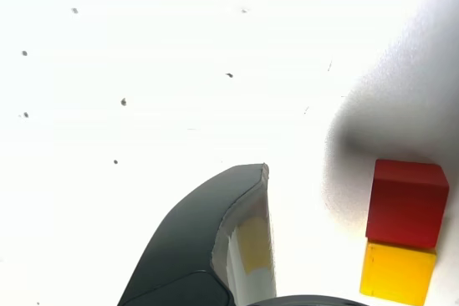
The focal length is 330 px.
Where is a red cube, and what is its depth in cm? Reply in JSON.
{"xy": [410, 191], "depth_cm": 18.2}
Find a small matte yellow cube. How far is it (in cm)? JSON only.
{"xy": [396, 272], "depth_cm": 20.3}
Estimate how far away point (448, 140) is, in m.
0.201
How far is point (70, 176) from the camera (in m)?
0.328
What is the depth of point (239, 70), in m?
0.229
